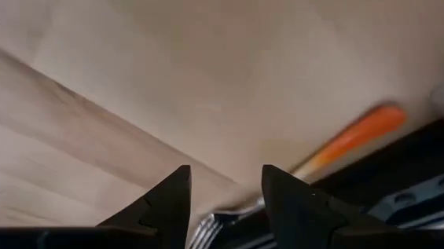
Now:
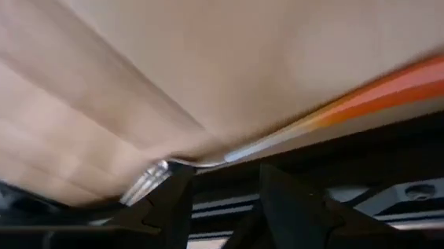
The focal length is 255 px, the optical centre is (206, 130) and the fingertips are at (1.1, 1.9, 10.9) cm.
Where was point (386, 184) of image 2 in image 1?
[378, 197]
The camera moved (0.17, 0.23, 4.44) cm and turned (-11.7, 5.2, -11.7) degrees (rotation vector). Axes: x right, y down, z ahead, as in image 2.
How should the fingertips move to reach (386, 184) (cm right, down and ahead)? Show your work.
Match in image 1: (378, 197)
Lens distortion: small
Corrected for the turn = (378, 197) rotated by (11.7, -5.2, 11.7) degrees = (330, 170)
Disparity in x = 330 - 386 = -56 px
Pixels from centre = 330 - 206 = 124 px
Depth = (focal length * move right - pixels from centre * move ahead) / disparity = (255 * 0.17 - 124 * 4.44) / (-56) = (43.35 - 550.56) / (-56) = -507.21 / (-56) = 9.1 cm
Right of the camera = (x - centre x) * depth / focal length = (386 - 206) * 9.1 / 255 = 6.4 cm
Down from the camera = (y - centre y) * depth / focal length = (184 - 130) * 9.1 / 255 = 1.9 cm
Offset = (right, down, depth) - fingertips = (6.4, 1.9, 9.1) - (1.1, 1.9, 10.9) = (5.3, 0.0, -1.8) cm
Between the fingers? no
